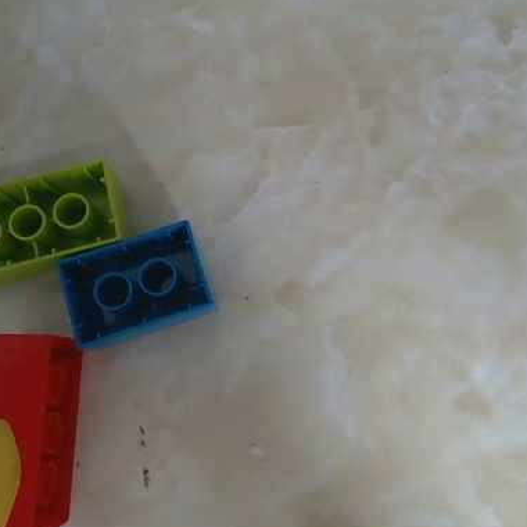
Which side of the red lego at (33, 369) is the blue lego at (135, 286) on in the image, left or right?
(a) left
(b) right
(b) right

quick one: in the image, would the red lego at (33, 369) go down or up to get to the blue lego at (135, 286)?
(a) down
(b) up
(b) up

